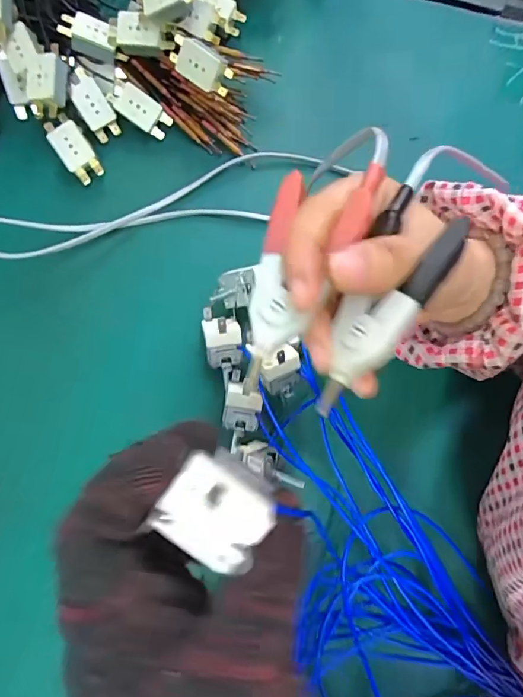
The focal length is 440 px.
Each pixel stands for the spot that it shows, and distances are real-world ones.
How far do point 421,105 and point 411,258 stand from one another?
346 mm

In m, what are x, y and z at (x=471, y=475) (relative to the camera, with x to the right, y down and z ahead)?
(0.171, 0.103, 0.359)

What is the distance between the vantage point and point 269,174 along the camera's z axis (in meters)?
0.411

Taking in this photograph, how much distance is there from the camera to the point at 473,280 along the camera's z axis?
0.763ft

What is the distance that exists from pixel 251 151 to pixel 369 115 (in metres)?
0.122

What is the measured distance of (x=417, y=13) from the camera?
0.463m

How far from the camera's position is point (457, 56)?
0.439 meters

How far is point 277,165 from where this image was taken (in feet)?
1.356

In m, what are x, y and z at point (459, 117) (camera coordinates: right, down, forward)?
(0.191, -0.223, 0.424)

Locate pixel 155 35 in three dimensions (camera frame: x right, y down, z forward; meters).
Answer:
(-0.091, -0.270, 0.379)

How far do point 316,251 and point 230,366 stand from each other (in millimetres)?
204

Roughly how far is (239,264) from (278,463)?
0.186m

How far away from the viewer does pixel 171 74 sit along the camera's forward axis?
0.407 metres

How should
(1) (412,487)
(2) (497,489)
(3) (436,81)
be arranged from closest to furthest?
(2) (497,489) → (1) (412,487) → (3) (436,81)

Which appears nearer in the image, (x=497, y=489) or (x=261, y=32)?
(x=497, y=489)

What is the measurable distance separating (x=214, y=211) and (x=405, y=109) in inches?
8.46

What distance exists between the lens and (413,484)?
366 mm

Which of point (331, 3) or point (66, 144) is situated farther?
point (331, 3)

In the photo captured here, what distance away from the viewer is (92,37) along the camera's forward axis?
0.391 meters

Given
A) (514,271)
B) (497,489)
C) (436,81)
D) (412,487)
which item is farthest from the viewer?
(436,81)

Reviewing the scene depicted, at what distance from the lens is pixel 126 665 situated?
131 mm

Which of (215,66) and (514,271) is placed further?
(215,66)
